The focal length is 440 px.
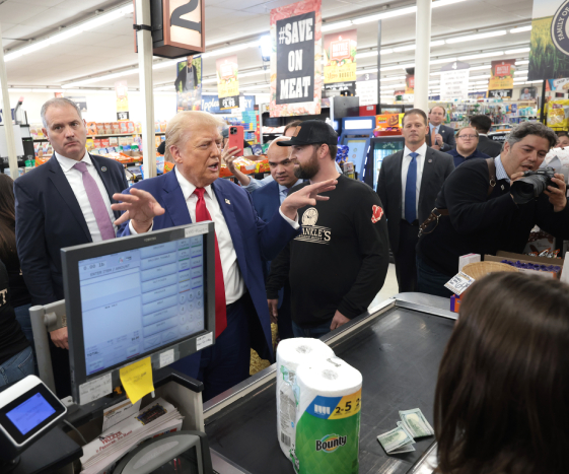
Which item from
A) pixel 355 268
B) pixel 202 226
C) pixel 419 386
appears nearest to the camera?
pixel 202 226

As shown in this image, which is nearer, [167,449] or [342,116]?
[167,449]

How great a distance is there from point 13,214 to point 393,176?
3.06 metres

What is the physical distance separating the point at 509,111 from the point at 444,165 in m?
10.2

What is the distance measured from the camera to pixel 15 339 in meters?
2.07

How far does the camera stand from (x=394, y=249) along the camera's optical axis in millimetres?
4063

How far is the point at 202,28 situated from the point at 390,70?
1818cm

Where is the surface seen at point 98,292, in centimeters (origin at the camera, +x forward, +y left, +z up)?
(88, 37, -11)

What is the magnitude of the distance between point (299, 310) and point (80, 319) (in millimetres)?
1506

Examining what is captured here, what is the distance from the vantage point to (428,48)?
7.37 m

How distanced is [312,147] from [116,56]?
1412cm

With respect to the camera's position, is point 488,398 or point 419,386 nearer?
point 488,398

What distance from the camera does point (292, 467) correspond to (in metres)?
1.10

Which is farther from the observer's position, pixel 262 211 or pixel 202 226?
pixel 262 211

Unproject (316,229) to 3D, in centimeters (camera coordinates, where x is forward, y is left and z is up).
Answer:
(218, -16, 4)

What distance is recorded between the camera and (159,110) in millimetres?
27697

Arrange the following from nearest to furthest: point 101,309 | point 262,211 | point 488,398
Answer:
point 488,398 → point 101,309 → point 262,211

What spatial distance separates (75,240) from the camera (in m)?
2.37

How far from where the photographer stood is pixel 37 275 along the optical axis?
2.26 m

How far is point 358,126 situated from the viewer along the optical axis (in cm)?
616

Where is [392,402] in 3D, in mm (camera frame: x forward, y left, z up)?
(1356, -328, -505)

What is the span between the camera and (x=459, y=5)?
9.41 metres

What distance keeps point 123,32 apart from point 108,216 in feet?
33.2
